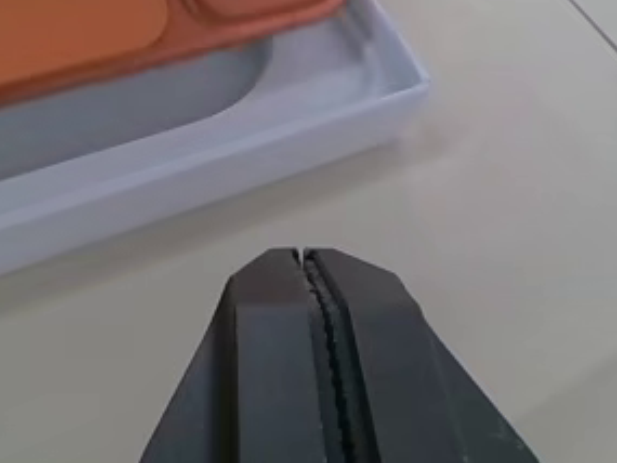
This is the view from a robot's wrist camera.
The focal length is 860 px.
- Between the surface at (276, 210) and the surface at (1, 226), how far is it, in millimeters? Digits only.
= 67
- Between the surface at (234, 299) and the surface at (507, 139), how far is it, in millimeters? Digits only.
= 182
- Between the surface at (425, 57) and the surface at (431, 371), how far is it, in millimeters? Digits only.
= 195
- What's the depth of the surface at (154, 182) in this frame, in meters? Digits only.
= 0.198
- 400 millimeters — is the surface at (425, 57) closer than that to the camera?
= yes
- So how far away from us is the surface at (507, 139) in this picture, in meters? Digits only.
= 0.246
